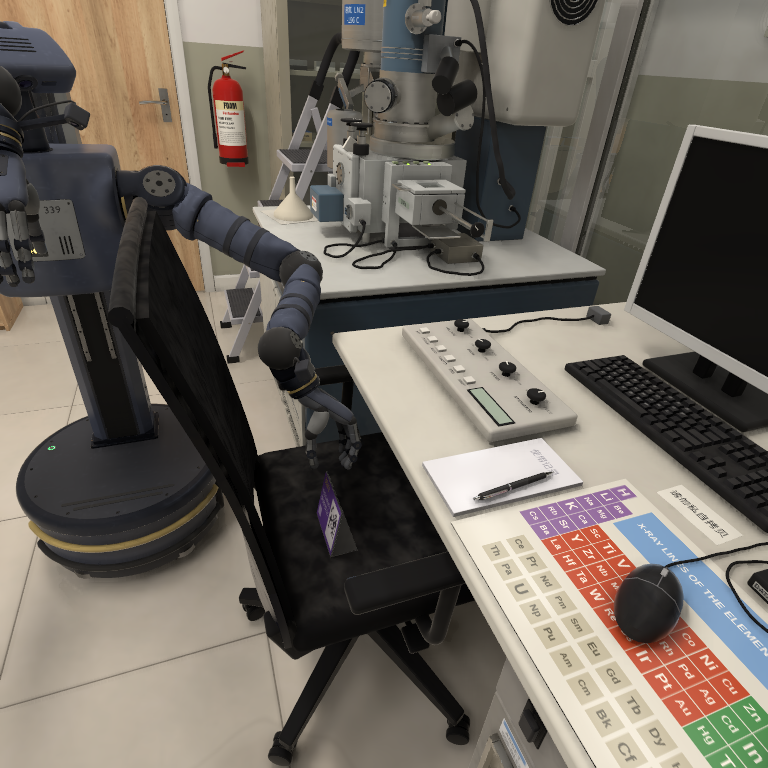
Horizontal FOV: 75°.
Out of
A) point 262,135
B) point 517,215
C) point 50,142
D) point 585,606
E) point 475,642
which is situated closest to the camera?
point 585,606

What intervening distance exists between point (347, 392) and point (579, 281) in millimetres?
891

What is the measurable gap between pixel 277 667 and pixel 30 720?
53.3cm

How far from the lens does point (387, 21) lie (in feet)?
4.654

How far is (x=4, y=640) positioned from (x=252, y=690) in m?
0.640

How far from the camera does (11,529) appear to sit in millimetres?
1520

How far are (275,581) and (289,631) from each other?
0.108 metres

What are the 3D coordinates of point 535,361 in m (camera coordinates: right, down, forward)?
(0.313, -0.046, 1.033)

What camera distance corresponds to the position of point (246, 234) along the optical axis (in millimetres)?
1051

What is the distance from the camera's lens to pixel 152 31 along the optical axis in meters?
2.355

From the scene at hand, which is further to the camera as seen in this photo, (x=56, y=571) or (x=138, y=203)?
(x=56, y=571)

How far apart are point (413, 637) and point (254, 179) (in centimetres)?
264.0

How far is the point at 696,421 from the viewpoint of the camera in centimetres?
85.0

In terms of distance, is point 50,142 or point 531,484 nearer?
point 531,484

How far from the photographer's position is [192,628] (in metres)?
1.296

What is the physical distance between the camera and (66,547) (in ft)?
4.178

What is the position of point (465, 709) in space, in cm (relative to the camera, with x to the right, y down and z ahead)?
(19.1, 76.2, 117.2)

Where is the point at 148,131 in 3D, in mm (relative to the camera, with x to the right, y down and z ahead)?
(-1202, -1289, 2556)

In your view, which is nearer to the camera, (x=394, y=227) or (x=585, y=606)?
(x=585, y=606)

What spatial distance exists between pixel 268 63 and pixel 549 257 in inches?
69.79

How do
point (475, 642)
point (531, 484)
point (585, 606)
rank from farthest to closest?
point (475, 642), point (531, 484), point (585, 606)

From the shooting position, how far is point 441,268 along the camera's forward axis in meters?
1.514

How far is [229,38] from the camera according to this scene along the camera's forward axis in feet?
8.088
